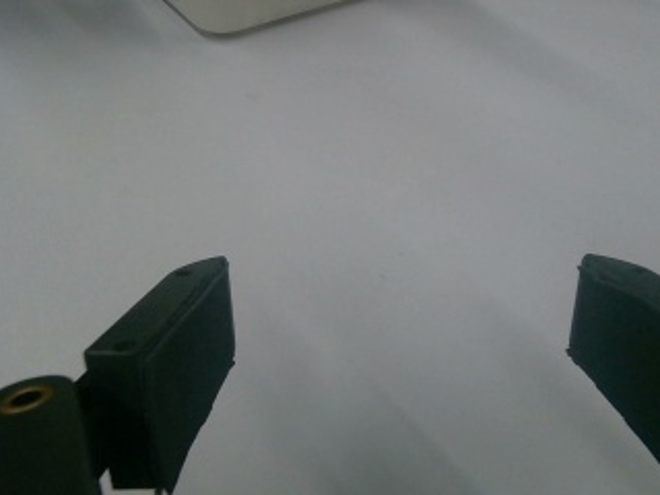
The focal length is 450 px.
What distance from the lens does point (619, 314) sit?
0.078 meters

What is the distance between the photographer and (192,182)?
0.205m

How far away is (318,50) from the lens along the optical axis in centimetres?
27.7

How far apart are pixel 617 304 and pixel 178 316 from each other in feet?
0.256

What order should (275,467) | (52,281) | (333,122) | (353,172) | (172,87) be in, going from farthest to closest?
1. (172,87)
2. (333,122)
3. (353,172)
4. (52,281)
5. (275,467)

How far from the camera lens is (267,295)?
0.166 meters

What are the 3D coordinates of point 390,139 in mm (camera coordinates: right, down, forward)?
(31, -54, 222)

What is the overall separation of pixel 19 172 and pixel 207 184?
8.5 cm

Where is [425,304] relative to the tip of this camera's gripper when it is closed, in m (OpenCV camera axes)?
(0.018, 0.014, 0.051)

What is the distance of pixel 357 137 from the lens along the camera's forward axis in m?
0.224

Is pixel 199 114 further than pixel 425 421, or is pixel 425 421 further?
pixel 199 114

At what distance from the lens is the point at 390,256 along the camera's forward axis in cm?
17.6

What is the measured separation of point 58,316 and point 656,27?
39.6cm

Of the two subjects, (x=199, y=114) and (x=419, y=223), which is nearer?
(x=419, y=223)

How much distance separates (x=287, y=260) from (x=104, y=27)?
8.85 inches

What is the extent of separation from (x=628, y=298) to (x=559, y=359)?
0.081 meters

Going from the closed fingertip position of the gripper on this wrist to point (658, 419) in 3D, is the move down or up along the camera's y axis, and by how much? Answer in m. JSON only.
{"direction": "down", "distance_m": 0.022}

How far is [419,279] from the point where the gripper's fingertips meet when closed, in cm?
6.1

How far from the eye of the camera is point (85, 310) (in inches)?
6.49

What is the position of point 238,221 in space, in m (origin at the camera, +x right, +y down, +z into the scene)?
(-0.038, -0.011, 0.190)

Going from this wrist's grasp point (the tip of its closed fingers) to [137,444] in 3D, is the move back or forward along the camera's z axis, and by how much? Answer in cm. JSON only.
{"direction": "back", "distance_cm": 4.5}

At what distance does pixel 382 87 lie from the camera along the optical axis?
0.825 feet

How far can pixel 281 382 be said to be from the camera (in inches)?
5.75

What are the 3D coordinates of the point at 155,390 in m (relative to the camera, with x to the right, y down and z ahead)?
(-0.025, 0.021, 0.067)

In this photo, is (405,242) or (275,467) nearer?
(275,467)

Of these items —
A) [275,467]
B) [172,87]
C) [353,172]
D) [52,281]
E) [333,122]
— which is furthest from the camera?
[172,87]

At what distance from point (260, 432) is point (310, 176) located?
11.3cm
